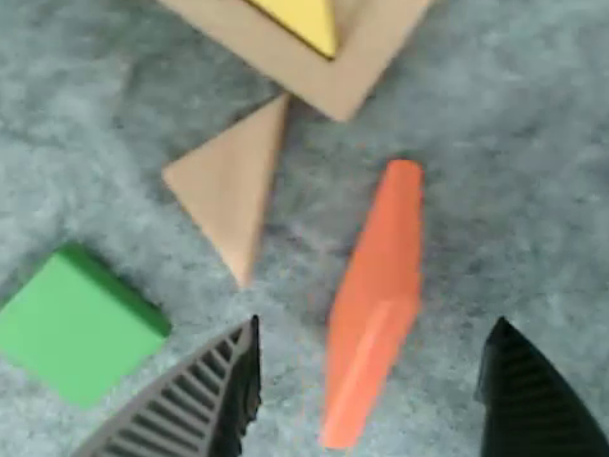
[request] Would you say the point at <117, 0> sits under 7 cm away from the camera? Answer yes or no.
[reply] no
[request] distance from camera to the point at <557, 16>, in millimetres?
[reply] around 116 mm
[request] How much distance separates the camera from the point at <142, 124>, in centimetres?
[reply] around 13.4 cm
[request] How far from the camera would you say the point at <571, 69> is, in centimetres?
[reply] around 12.1 cm
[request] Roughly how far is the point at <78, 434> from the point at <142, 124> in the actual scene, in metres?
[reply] around 0.104 m
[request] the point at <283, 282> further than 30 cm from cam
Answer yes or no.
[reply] no
